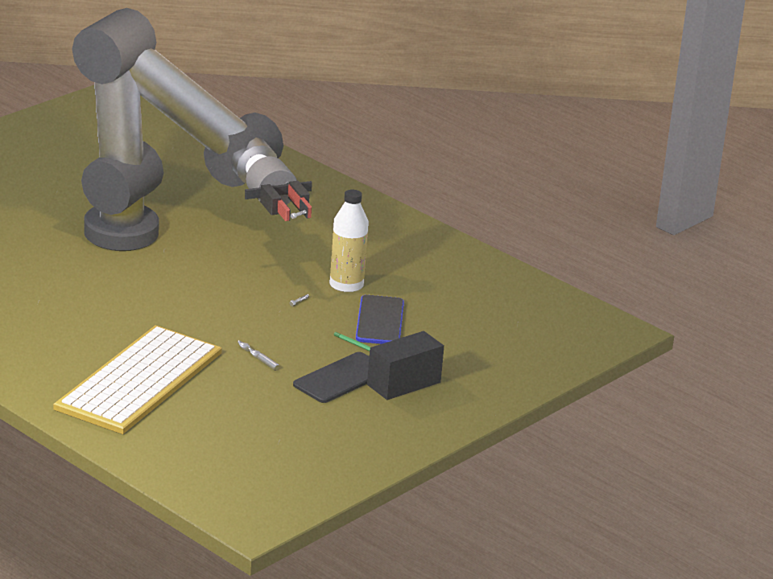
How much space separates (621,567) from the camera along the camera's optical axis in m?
5.388

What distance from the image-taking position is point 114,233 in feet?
15.061

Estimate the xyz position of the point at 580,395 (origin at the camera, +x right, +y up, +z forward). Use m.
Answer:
(0.322, -0.175, 4.333)

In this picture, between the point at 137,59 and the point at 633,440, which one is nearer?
the point at 137,59

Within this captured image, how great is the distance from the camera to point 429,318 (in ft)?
14.694

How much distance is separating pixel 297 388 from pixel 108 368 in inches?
12.09

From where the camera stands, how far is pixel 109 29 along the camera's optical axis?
4437mm

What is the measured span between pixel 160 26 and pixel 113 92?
282.9 centimetres

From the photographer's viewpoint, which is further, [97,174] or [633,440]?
[633,440]

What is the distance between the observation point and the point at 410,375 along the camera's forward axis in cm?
424.1

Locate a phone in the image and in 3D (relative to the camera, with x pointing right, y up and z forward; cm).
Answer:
(379, 319), at (-1.2, -5.1, 444.5)

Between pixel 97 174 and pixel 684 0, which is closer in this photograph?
pixel 97 174

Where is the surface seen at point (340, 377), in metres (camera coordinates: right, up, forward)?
(-0.075, -0.144, 4.269)

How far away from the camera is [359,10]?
7273mm

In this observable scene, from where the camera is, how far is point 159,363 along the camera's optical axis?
13.948 feet

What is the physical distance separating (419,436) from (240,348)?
379 mm

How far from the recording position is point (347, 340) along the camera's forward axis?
4.384m

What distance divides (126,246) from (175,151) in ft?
1.362
